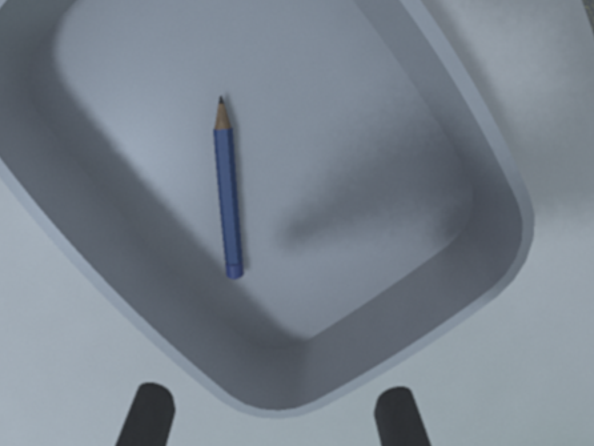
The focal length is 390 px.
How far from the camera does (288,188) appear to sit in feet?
0.639

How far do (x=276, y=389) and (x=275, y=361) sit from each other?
23 millimetres

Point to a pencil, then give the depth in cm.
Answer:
(228,193), 18.5 cm

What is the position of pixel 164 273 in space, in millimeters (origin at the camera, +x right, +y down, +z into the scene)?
(-70, 27, 198)

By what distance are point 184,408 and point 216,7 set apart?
0.254 metres

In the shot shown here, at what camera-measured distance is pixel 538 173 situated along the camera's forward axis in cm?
20.3

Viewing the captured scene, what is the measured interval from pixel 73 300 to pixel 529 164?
28.8 cm

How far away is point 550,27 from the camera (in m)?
0.172

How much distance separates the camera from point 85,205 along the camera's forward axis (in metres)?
0.170

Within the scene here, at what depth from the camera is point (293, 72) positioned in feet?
0.572

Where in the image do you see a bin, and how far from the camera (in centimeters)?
(313,112), 18.2 centimeters

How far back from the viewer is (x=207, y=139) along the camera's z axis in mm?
183

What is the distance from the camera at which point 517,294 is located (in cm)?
23.3

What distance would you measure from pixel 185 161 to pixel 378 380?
0.615ft

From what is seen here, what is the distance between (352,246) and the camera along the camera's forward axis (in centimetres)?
20.9

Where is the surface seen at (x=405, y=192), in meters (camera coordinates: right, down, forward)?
(0.057, -0.016, 0.199)
